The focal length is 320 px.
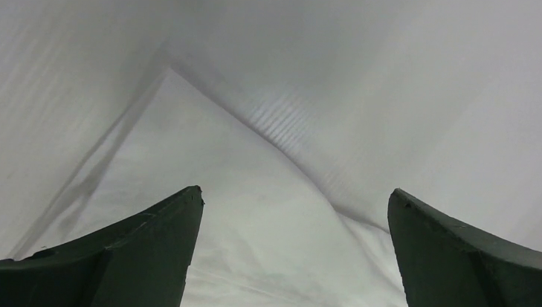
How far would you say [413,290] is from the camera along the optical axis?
0.373 ft

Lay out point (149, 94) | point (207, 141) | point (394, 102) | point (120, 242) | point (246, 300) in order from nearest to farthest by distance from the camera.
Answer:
1. point (120, 242)
2. point (149, 94)
3. point (207, 141)
4. point (394, 102)
5. point (246, 300)

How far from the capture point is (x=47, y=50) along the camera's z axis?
168 millimetres

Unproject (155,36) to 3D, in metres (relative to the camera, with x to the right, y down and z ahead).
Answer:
(-0.062, -0.064, 0.178)

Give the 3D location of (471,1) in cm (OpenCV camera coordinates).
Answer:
(14.7, -11.1, 22.4)

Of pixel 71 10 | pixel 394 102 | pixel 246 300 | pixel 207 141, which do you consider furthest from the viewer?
pixel 246 300

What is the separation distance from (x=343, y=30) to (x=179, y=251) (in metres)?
0.165

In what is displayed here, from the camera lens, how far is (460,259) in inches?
3.13

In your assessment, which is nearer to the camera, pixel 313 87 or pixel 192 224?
pixel 192 224

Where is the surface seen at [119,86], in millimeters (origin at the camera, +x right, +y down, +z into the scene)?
(-84, -37, 183)

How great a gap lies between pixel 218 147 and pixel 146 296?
0.409 ft

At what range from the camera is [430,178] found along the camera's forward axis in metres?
0.283

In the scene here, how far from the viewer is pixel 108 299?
79 millimetres

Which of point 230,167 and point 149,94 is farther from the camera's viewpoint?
point 230,167

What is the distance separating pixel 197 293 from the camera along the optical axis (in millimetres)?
259

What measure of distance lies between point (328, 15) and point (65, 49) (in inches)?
5.80

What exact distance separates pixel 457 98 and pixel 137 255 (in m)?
0.262

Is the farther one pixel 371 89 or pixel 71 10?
pixel 371 89

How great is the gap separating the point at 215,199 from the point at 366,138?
12.2 cm

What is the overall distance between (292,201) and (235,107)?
0.288 feet

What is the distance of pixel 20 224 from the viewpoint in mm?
199

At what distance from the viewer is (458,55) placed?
0.239 m

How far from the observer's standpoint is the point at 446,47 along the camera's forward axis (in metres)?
0.233
